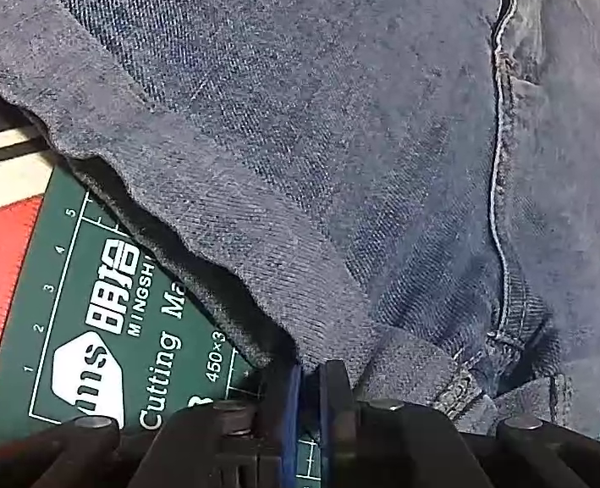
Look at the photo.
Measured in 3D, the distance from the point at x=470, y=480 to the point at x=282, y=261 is 9.8 centimetres.
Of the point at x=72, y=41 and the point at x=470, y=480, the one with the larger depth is the point at x=72, y=41.
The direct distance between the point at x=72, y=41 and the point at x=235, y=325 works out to 8.9 centimetres.
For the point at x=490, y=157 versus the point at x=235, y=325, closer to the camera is the point at x=235, y=325.
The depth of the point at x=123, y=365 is 15.1 centimetres.
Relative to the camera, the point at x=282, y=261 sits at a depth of 17.2 centimetres.
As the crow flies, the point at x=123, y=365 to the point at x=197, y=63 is 9.0 centimetres.
